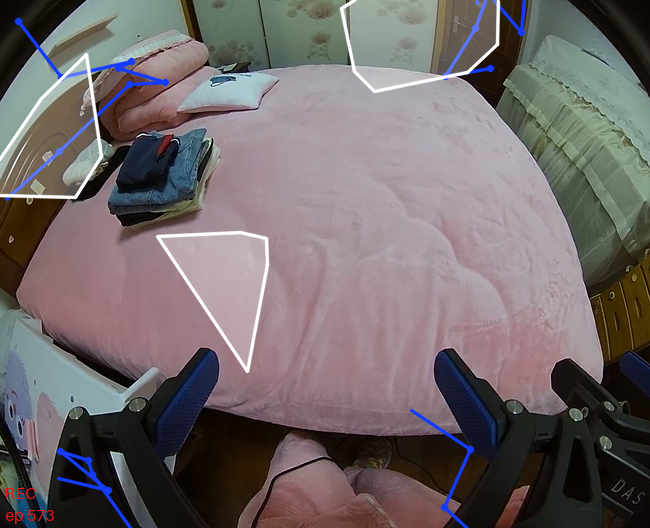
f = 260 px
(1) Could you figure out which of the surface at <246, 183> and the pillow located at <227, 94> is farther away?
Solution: pillow located at <227, 94>
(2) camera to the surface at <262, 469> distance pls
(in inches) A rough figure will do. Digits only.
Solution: 28
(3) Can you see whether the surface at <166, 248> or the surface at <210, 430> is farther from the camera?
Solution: surface at <210, 430>
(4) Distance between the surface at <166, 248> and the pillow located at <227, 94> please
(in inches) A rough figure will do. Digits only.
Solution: 32
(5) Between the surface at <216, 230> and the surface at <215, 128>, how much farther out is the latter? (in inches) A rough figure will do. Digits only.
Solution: 12
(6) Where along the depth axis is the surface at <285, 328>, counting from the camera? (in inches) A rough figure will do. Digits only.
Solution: 17
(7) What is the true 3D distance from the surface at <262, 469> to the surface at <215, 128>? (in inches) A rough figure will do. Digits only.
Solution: 53
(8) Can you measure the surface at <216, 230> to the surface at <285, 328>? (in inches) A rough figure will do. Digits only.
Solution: 12
